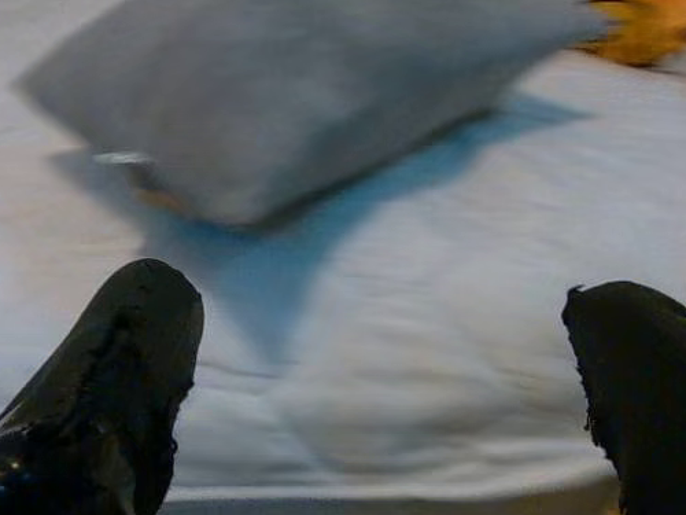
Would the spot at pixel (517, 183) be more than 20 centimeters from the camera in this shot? Yes
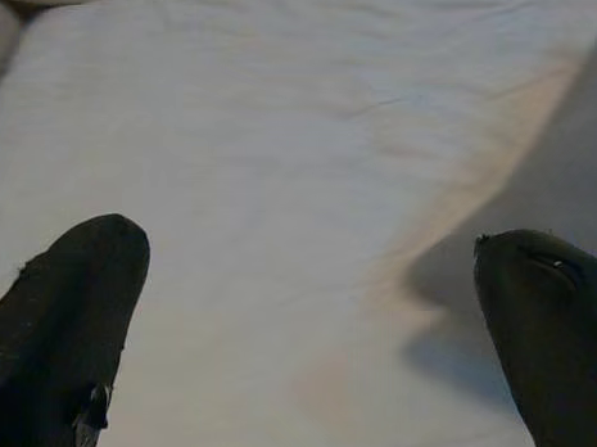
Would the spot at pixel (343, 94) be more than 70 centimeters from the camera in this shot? No
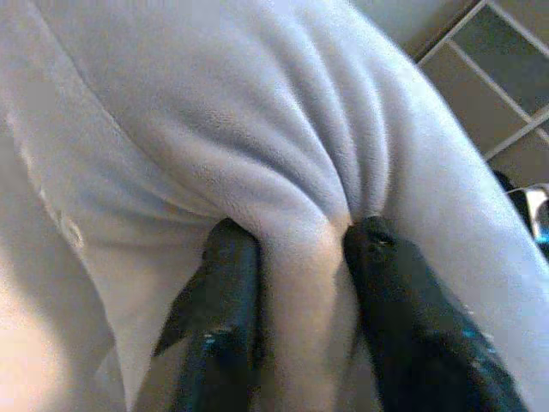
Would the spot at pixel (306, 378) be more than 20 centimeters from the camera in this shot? No
